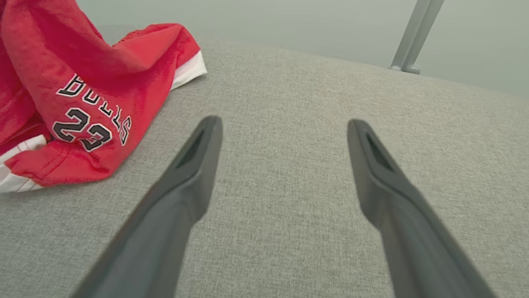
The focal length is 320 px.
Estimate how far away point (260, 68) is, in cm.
38.4
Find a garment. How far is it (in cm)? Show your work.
Location: (24, 106)
Edge pixels: (6, 191), (77, 6)
Size in pixels = sqrt((77 - 6)^2 + (191 - 6)^2) = 198 px
Physical size ≈ 12.7 cm
Depth = focal length * physical size / size in pixels = 320 * 12.7 / 198 = 20.5 cm
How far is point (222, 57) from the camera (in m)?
0.399
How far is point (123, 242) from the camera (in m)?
0.063
